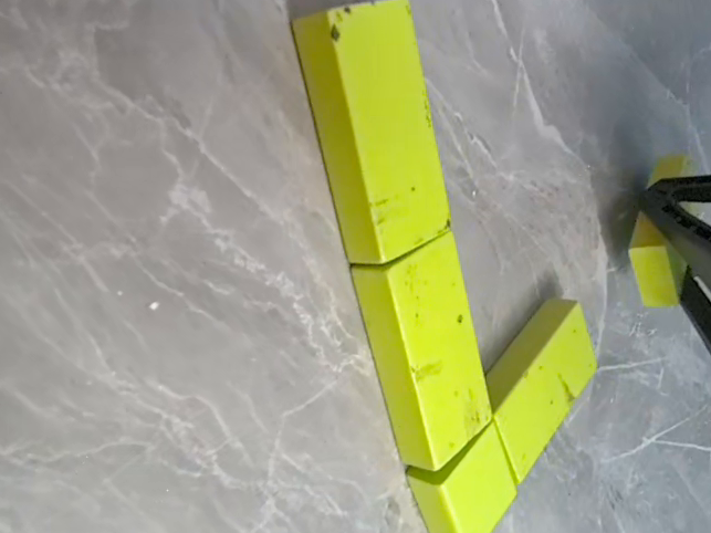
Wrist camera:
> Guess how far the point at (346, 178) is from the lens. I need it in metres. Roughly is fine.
0.20 metres.
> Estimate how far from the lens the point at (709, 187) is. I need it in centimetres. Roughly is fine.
28 centimetres.
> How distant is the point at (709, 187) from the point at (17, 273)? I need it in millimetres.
245 millimetres.
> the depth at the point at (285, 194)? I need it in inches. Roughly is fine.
8 inches.
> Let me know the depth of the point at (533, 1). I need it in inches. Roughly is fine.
10 inches.
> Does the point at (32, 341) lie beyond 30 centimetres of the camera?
No.
